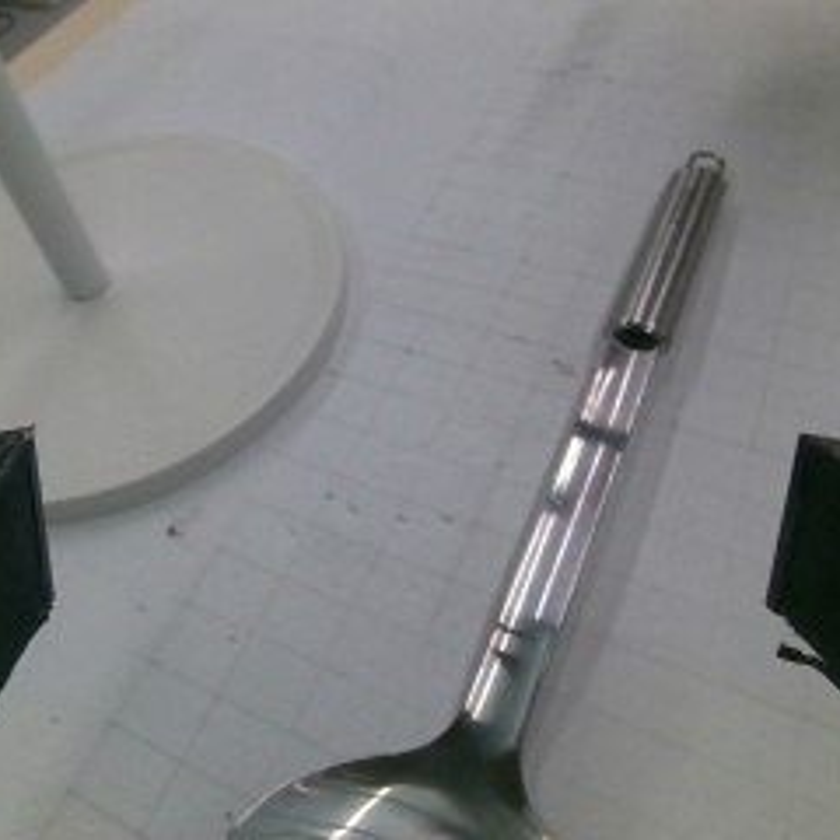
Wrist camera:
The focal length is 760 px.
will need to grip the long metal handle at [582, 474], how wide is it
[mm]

20 millimeters

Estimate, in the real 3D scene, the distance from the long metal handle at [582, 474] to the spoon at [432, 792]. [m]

0.108 meters

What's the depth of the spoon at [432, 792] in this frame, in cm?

19.0 centimeters

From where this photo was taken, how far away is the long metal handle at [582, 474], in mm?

243 millimeters

